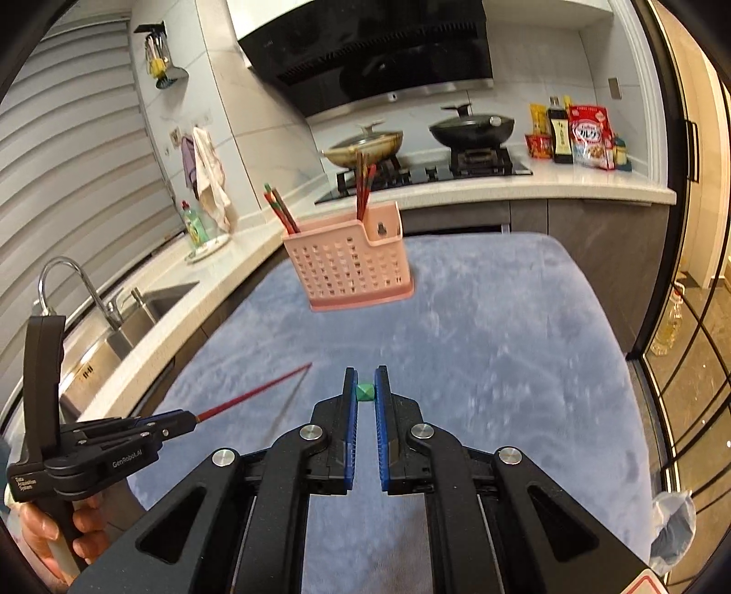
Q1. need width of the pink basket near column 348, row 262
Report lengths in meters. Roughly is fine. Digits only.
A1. 0.18

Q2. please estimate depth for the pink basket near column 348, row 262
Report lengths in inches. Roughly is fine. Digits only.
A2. 17

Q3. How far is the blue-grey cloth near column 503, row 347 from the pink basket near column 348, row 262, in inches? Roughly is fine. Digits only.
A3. 10

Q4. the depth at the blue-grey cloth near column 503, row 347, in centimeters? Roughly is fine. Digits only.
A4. 33

